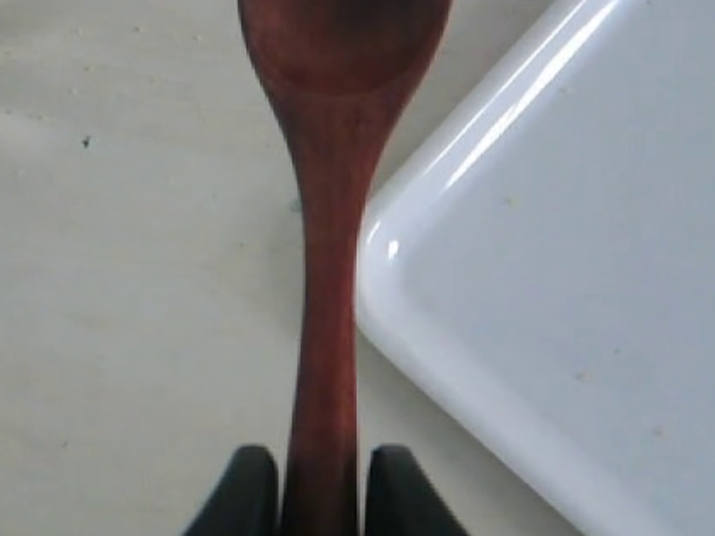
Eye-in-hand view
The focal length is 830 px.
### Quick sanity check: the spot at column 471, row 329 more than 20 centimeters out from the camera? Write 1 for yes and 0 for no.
1

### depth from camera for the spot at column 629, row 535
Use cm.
24.2 centimeters, roughly.

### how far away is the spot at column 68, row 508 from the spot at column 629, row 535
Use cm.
Straight line: 16.8 centimeters.

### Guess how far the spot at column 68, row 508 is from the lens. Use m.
It's 0.258 meters away.

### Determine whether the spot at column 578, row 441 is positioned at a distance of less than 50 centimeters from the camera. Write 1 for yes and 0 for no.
1

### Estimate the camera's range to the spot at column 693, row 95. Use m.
It's 0.275 meters away.

